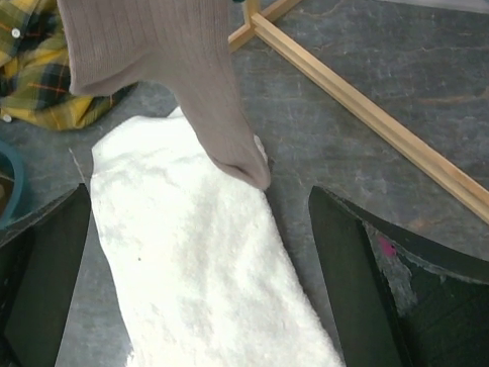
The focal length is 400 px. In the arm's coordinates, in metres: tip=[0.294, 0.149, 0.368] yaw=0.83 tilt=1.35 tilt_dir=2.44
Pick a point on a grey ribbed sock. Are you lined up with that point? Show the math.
Grey ribbed sock: pixel (126, 33)
Going straight down, the gripper lands at: (261, 296)
Gap right in the image ≈ -0.031 m
Gap up in the image ≈ 0.079 m
Image right, in the arm's axes = (cos(yaw), sin(yaw)) = (cos(0.83), sin(0.83)) = (0.675, 0.738)
Image up, in the arm's axes = (-sin(yaw), cos(yaw)) = (-0.738, 0.675)
Move = gap right × image right + gap up × image up = -0.031 × (0.675, 0.738) + 0.079 × (-0.738, 0.675) = (-0.079, 0.030) m
New position = tip + move = (0.294, 0.149) + (-0.079, 0.030) = (0.215, 0.179) m
Distance to move = √((-0.079)² + 0.030²) = 0.085 m
Lined up (within 0.02 m)? 0.085 ≥ 0.02, so no
